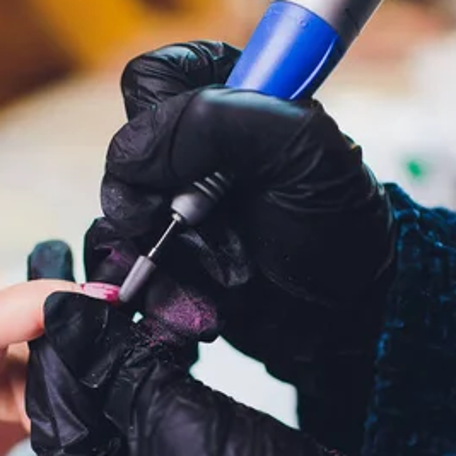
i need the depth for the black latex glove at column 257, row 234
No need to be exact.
Close to 489 millimeters.
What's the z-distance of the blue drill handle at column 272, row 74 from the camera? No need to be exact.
Maybe 482 millimeters.
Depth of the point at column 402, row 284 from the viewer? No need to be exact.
Estimated at 494 millimeters.
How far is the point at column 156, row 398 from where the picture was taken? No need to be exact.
Somewhere near 478 millimeters.
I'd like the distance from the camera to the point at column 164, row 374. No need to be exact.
Depth: 483 millimeters.
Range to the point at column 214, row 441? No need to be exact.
Somewhere near 465 millimeters.
